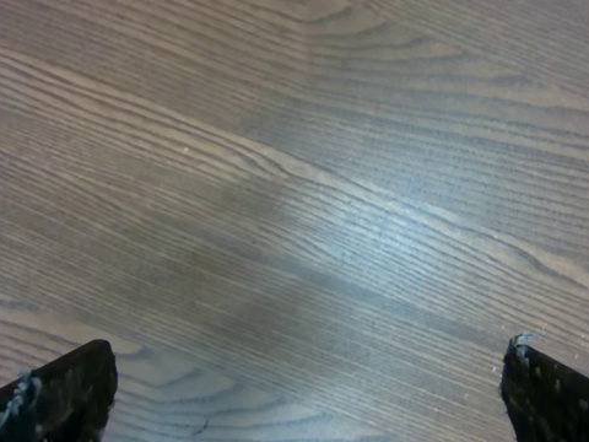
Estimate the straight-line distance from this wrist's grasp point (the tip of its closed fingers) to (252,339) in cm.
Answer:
19.2

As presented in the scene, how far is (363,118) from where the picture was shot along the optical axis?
28.9cm

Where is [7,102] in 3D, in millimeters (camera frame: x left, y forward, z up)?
(202, 288, 84)

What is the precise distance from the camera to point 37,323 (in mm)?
279

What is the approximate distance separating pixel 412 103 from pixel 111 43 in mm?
223

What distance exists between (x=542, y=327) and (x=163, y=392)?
10.76 inches

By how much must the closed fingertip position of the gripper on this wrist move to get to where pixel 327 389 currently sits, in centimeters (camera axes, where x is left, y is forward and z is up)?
(-1.9, 18.1, -8.4)

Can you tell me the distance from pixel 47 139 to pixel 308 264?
0.669ft

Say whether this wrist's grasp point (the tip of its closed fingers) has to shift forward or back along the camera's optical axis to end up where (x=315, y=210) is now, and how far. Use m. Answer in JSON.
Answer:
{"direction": "forward", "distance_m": 0.189}

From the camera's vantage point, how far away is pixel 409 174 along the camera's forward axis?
0.29 metres

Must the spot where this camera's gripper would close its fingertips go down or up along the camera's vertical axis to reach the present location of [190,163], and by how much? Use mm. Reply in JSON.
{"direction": "up", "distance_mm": 74}

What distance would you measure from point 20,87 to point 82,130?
54 mm

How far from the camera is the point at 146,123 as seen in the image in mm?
288

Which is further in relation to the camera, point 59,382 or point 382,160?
point 382,160

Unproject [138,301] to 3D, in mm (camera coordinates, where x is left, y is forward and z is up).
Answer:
(108, 280, -56)

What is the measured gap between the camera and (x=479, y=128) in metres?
0.29

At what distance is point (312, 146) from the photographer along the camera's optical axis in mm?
287

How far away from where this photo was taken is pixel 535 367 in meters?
0.08

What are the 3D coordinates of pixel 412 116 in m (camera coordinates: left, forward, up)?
(-0.087, 0.289, 0.077)

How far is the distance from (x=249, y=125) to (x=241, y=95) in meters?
0.02

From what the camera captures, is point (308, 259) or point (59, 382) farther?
point (308, 259)

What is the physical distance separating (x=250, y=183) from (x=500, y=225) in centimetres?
18.3

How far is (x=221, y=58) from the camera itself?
0.29 metres

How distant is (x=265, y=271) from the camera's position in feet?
0.92
